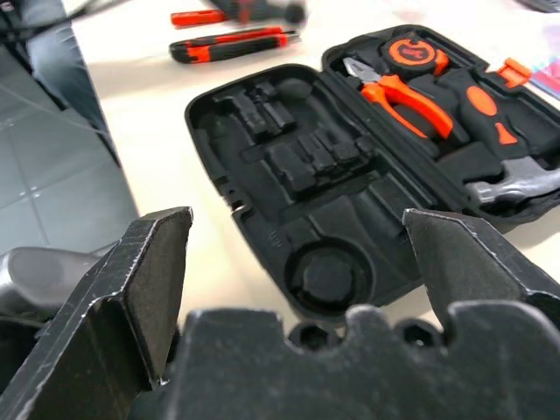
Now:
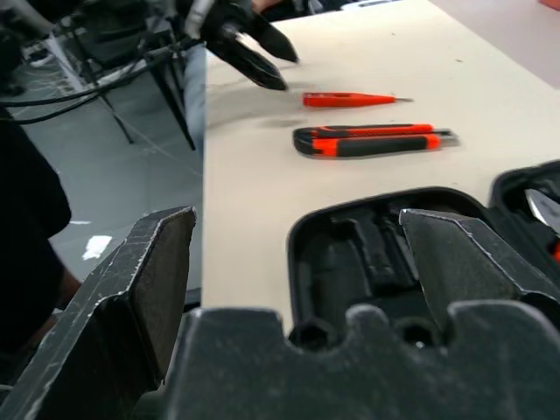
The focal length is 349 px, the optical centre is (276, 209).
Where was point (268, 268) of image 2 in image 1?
[174, 147]
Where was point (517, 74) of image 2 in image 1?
out of view
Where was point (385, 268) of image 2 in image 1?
[259, 121]
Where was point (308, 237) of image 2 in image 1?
[200, 115]
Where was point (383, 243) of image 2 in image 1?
[255, 107]
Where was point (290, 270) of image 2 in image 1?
[192, 135]
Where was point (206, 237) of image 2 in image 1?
[115, 138]
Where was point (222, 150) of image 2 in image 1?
[107, 72]
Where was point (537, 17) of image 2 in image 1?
out of view
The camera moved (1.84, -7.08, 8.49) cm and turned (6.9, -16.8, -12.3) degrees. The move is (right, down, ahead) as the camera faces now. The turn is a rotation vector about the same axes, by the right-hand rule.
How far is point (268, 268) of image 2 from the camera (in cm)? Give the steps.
Same point in image 1: (174, 147)
Lens distortion: small
Corrected for the turn = (174, 147) rotated by (-6.9, 16.8, 12.3) degrees = (289, 183)
Disparity in y = 183 - 268 = -85 px
Pixels from centre = 183 - 209 = -26 px
Depth = (focal length × move down - pixels from centre × move ahead) / disparity = (349 × (-7.08) - (-26) × 8.49) / (-85) = (-2470.92 - (-220.74)) / (-85) = -2250.18 / (-85) = 26.5 cm
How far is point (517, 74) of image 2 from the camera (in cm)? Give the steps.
Same point in image 1: out of view, so can't triangulate
Depth ≈ 38.2 cm
